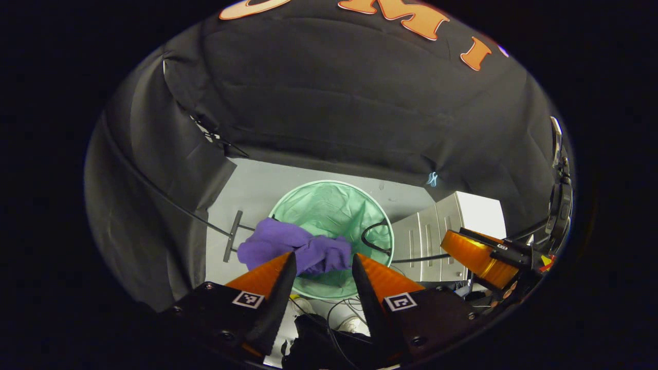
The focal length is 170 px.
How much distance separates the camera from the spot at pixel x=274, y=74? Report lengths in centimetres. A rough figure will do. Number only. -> 38
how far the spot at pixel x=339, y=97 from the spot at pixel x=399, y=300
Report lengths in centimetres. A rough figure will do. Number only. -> 61
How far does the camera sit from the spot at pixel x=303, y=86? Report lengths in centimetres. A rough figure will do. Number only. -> 44
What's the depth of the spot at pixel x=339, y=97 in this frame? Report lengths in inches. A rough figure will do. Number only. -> 19
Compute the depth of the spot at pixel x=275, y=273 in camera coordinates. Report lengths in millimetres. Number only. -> 106
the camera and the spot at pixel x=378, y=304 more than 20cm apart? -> no
